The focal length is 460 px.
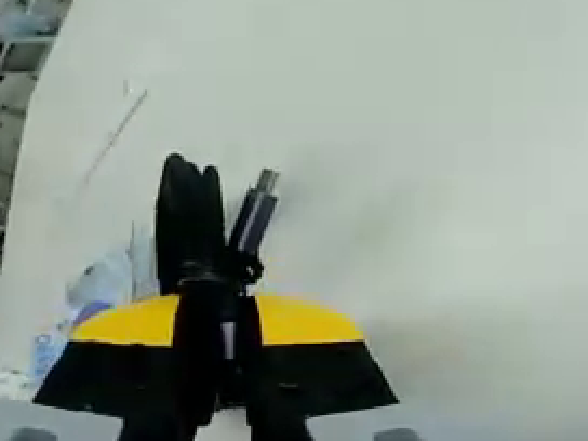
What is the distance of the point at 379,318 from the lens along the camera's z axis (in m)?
0.14

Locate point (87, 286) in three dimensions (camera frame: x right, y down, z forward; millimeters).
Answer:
(-143, 54, 303)

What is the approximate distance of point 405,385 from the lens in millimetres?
127

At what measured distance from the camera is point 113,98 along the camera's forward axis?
394 millimetres

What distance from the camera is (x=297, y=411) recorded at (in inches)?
2.93

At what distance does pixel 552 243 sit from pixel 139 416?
9.6cm

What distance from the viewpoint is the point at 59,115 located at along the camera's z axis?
618 mm

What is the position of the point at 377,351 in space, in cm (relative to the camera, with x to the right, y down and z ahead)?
(2.6, 4.1, 13.7)

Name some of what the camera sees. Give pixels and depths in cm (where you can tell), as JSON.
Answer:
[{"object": "black cable", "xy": [186, 215]}, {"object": "table", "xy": [528, 20], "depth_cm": 10.8}]

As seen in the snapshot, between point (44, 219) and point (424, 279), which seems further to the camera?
point (44, 219)

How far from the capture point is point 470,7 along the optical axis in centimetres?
12.4

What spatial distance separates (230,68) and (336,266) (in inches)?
5.23

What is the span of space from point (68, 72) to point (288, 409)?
0.73 meters

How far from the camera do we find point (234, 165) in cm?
21.5

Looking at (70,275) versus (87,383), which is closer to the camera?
(87,383)

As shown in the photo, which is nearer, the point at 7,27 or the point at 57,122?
the point at 57,122

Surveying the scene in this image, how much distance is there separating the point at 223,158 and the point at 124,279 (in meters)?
0.10

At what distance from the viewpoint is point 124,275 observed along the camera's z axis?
0.26 m
